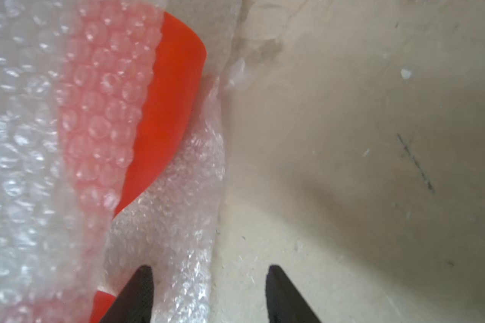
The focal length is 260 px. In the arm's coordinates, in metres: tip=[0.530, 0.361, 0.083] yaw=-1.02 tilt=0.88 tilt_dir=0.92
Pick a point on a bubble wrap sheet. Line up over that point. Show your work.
Bubble wrap sheet: pixel (0, 47)
Going straight down, the gripper lands at: (252, 262)
Gap right in the picture ≈ -0.047 m
Gap up in the picture ≈ 0.067 m
Picture right, in the arm's axes = (cos(yaw), sin(yaw)) = (cos(-1.02), sin(-1.02)) = (0.523, -0.852)
Picture up, in the arm's axes = (-sin(yaw), cos(yaw)) = (0.852, 0.523)
Move = gap right · picture right + gap up · picture up = -0.047 · (0.523, -0.852) + 0.067 · (0.852, 0.523) = (0.033, 0.075) m
Goal = tip + move = (0.530, 0.361) + (0.033, 0.075) = (0.563, 0.436) m
Length of the move = √(0.033² + 0.075²) = 0.082 m
Lined up to begin with (within 0.02 m)? 0.082 ≥ 0.02, so no
